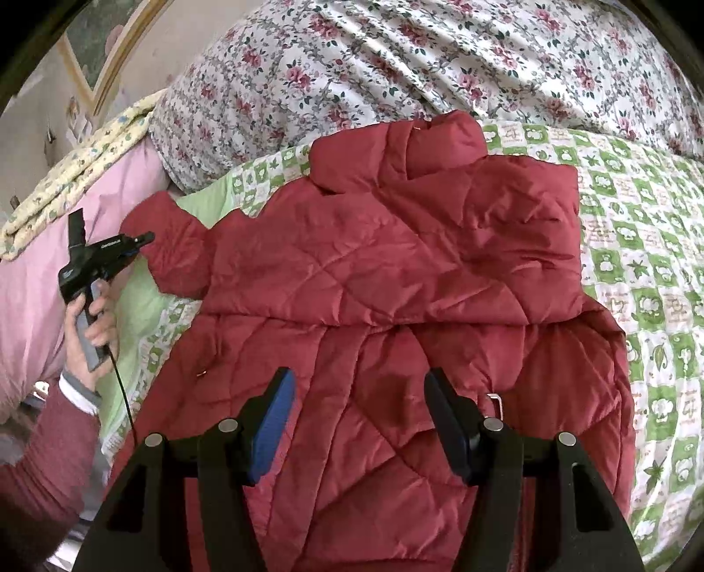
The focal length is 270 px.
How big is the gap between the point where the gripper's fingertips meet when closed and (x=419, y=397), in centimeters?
5.7

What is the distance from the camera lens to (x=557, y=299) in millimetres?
158

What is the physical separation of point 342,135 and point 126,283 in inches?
27.43

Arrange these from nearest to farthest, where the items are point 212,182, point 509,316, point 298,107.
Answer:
point 509,316
point 298,107
point 212,182

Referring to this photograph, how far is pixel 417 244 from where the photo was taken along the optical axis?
244 mm

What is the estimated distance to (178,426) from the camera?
231 millimetres

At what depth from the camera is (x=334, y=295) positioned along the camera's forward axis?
234mm

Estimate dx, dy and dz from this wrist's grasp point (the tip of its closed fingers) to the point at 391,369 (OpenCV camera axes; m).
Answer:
(0.024, 0.014, 0.066)

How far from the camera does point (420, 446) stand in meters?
0.152

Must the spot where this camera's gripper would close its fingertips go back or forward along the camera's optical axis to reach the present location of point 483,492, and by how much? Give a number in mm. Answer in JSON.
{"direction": "back", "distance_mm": 80}

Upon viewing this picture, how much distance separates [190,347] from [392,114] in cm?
46.9

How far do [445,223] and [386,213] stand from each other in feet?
0.208

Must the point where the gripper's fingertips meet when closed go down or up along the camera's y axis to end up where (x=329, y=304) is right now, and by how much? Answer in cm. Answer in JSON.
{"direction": "up", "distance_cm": 3.4}

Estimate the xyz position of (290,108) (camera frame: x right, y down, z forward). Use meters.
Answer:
(-0.119, -0.341, 0.381)

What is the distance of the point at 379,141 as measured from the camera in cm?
33.3

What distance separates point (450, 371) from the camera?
17.5cm

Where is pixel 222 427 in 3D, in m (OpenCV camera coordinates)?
(-0.043, 0.040, 0.072)

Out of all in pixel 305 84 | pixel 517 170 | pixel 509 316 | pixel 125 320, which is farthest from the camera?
pixel 125 320

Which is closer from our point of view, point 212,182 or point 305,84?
point 305,84

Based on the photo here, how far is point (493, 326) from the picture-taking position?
176mm

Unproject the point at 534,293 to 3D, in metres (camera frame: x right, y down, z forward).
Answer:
(0.129, -0.006, 0.167)

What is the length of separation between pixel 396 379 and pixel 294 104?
1.518 ft

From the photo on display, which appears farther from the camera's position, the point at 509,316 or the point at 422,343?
the point at 422,343

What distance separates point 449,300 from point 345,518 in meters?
0.171

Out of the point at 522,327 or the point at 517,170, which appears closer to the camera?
the point at 522,327

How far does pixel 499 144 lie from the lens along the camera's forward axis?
313 mm

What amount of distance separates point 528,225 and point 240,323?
294mm
